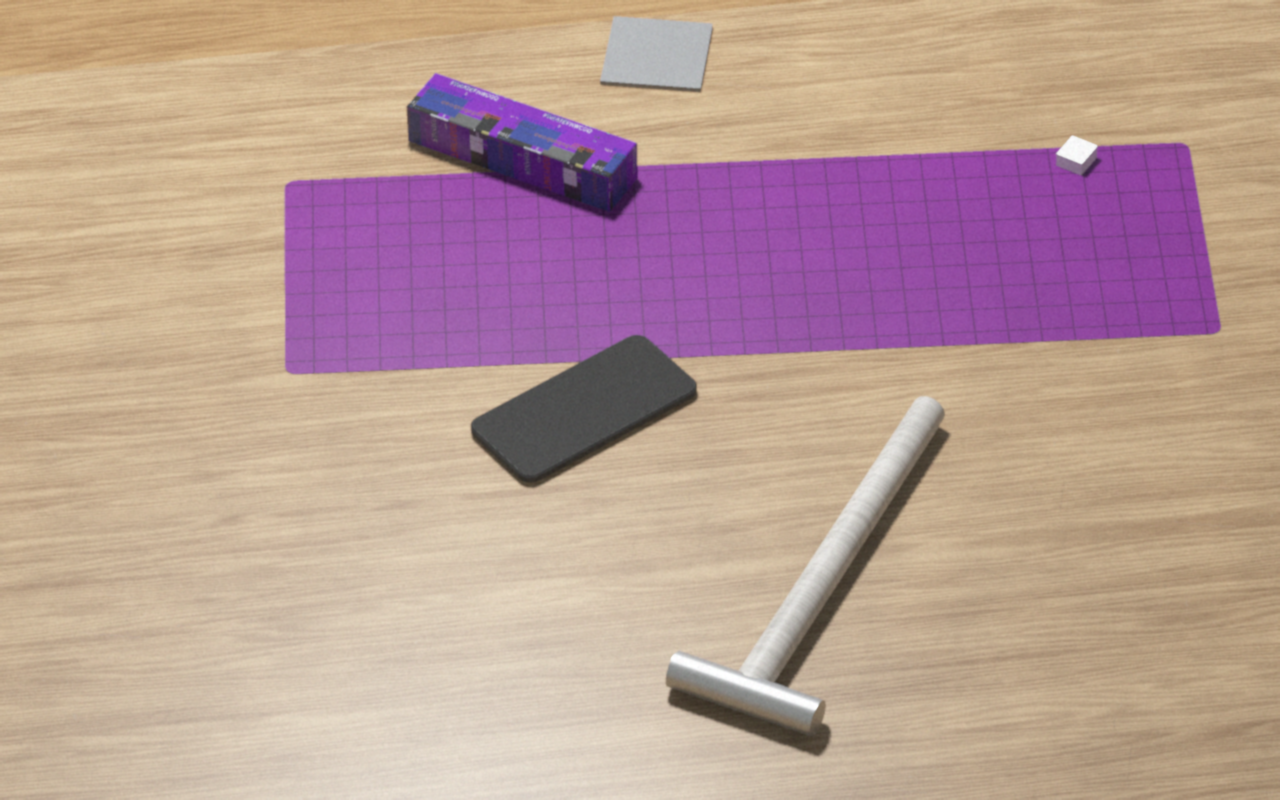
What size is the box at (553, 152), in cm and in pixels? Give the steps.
Physical span ≈ 18.5 cm
Edge pixels: (410, 102), (634, 181)
Span in pixels = √((634 - 410)² + (181 - 102)²) = 238 px
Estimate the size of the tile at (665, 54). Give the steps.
Physical span ≈ 7.7 cm
Edge pixels: (607, 50), (706, 57)
Span in pixels = √((706 - 607)² + (57 - 50)²) = 99 px
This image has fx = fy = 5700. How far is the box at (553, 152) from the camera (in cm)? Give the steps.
Depth = focal length · physical span / span in pixels = 5700 · 18.5 / 238 = 443.1 cm
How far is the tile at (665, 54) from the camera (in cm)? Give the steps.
Depth = focal length · physical span / span in pixels = 5700 · 7.7 / 99 = 443.3 cm
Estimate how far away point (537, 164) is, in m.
4.323
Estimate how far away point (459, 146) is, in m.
4.354
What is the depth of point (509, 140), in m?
4.323
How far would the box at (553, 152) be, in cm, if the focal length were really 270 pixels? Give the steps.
Depth = focal length · physical span / span in pixels = 270 · 18.5 / 238 = 21.0 cm
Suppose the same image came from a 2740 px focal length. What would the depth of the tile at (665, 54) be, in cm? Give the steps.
Depth = focal length · physical span / span in pixels = 2740 · 7.7 / 99 = 213.1 cm
